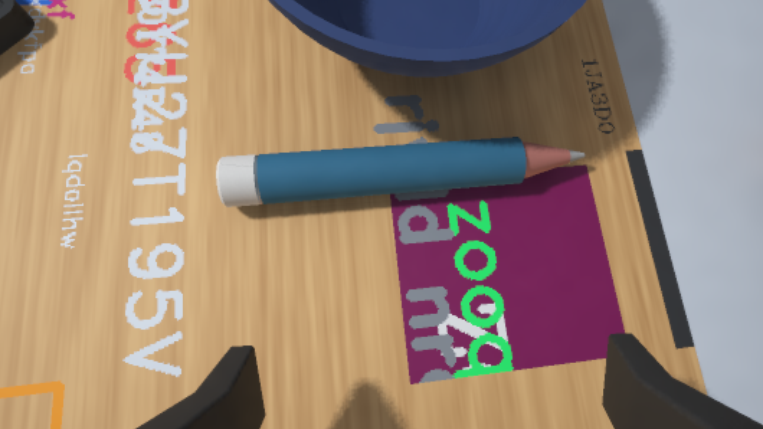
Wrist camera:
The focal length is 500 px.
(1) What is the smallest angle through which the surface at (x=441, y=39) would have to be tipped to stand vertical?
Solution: 90 deg
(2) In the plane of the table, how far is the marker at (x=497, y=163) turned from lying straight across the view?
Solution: 6 deg
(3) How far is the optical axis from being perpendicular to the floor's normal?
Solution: 73 deg
